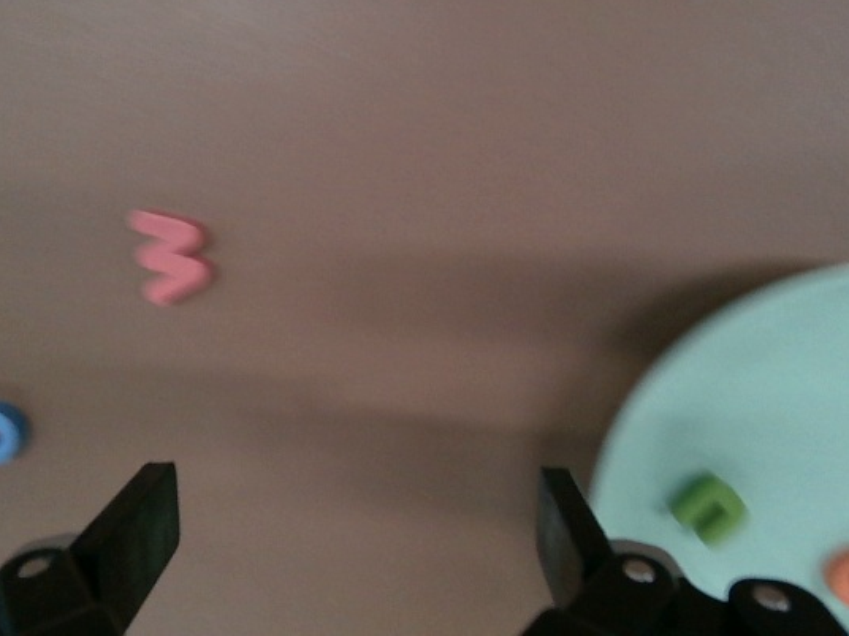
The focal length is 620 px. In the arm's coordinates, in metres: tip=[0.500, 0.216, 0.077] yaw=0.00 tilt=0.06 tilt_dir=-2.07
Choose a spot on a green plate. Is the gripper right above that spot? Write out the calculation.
Green plate: pixel (794, 385)
Spot straight below the gripper: (379, 373)
Error right in the image ≈ 0.162 m
Error up in the image ≈ -0.003 m
Image right, in the arm's axes = (cos(yaw), sin(yaw)) = (cos(0.00), sin(0.00)) = (1.000, 0.000)
Image up, in the arm's axes = (-sin(yaw), cos(yaw)) = (0.000, 1.000)
Move = error right × image right + error up × image up = 0.162 × (1.000, 0.000) + (-0.003) × (0.000, 1.000) = (0.162, -0.003) m
Target = tip + move = (0.500, 0.216) + (0.162, -0.003) = (0.662, 0.213) m
Distance to move = √(0.162² + (-0.003)²) = 0.162 m
Lined up (within 0.02 m)? 0.162 ≥ 0.02, so no
